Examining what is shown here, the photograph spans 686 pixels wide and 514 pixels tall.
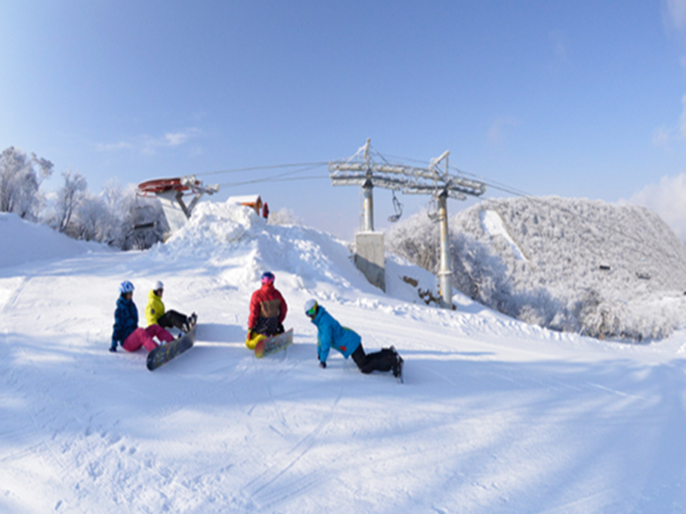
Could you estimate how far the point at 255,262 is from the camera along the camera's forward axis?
41.9 feet

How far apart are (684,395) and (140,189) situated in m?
22.9

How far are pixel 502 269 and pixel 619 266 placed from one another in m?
27.4

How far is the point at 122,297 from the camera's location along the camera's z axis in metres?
5.88

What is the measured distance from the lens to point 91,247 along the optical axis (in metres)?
26.3

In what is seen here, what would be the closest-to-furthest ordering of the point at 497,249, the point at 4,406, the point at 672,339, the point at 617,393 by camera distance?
the point at 4,406 < the point at 617,393 < the point at 672,339 < the point at 497,249

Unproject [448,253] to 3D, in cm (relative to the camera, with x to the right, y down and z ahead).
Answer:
(563, -18, 1884)

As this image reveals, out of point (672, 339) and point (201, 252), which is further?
point (672, 339)

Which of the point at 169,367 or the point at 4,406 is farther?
the point at 169,367

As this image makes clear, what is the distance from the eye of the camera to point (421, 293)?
19138 millimetres

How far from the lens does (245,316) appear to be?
28.7ft

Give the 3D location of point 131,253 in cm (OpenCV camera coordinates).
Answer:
(-1098, -18, 1826)

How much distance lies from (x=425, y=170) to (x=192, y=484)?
18.4 meters

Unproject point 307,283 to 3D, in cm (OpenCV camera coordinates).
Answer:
(-132, 98, 1285)

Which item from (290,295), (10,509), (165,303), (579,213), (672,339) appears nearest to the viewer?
(10,509)

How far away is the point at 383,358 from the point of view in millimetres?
5743

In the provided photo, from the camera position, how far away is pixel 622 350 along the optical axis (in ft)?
37.2

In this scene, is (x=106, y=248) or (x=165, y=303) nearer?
(x=165, y=303)

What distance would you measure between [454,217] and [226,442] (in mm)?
46446

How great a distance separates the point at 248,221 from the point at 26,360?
1014 centimetres

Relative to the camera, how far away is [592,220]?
56.1 metres

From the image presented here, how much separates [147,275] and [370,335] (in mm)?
8409

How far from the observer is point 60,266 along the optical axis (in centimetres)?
1353
